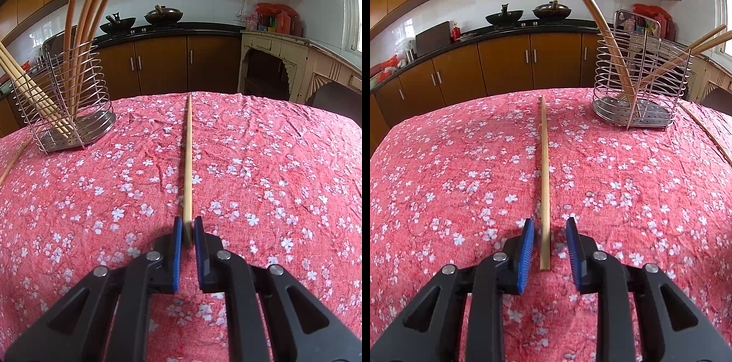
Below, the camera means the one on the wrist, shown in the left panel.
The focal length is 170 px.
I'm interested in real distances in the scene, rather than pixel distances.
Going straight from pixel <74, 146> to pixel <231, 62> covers 50.6 in.
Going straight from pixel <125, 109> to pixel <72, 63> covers 5.3 in.
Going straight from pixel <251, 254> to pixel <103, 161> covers 6.9 in.
